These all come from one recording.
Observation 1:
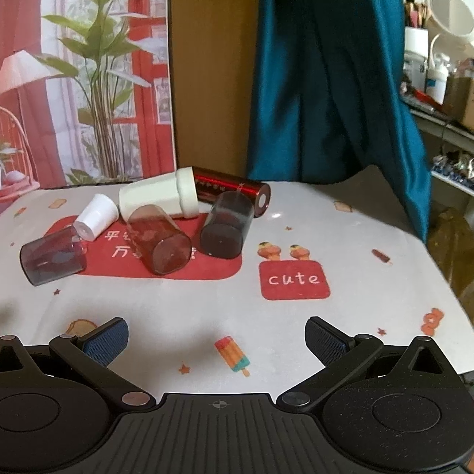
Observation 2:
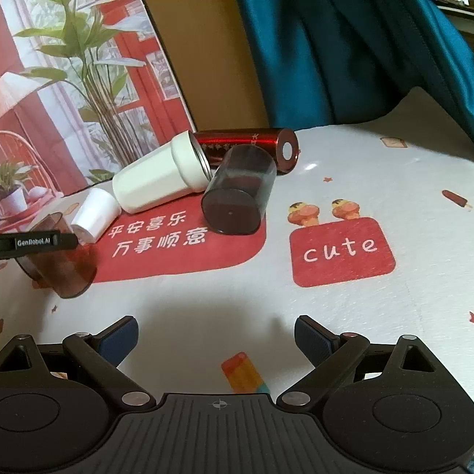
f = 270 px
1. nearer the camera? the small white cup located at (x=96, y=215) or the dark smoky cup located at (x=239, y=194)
That would be the dark smoky cup.
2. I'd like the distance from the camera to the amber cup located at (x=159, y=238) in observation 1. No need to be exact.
Maybe 13 inches.
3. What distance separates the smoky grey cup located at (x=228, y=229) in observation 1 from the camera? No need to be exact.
It's about 14 inches away.
